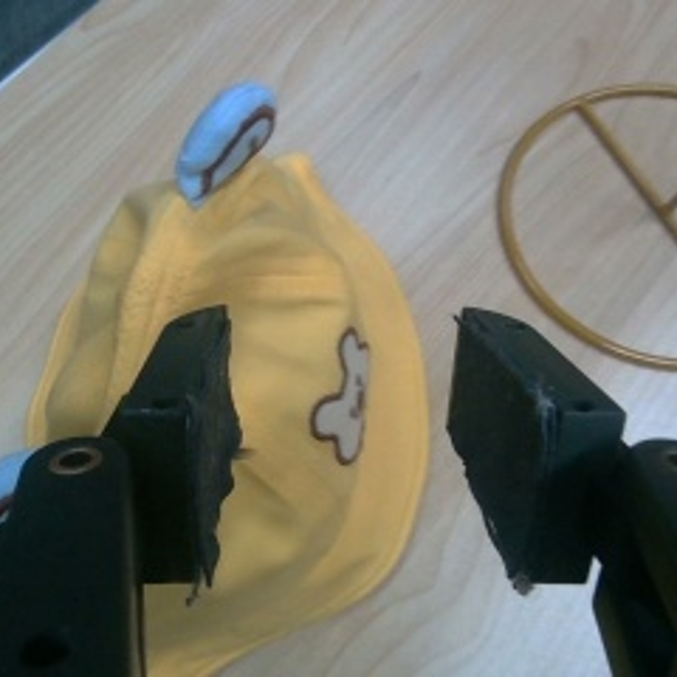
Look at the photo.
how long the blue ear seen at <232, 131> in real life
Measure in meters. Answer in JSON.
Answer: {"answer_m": 0.038}
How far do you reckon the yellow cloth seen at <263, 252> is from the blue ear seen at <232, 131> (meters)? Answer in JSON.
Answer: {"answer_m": 0.037}
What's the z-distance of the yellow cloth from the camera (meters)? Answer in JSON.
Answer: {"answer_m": 0.190}
